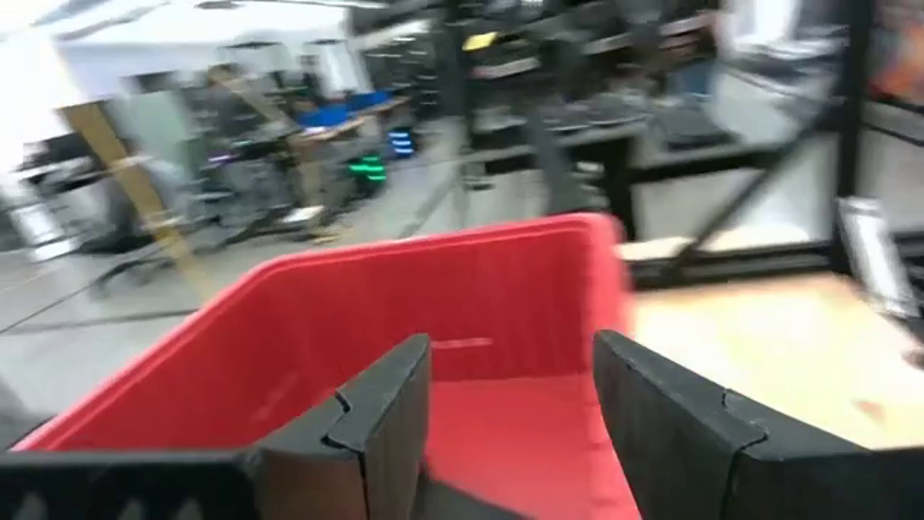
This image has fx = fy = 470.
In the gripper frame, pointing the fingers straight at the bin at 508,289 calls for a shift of 38 millimeters right and 157 millimeters down.
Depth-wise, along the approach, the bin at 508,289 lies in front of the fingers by 406 millimeters.
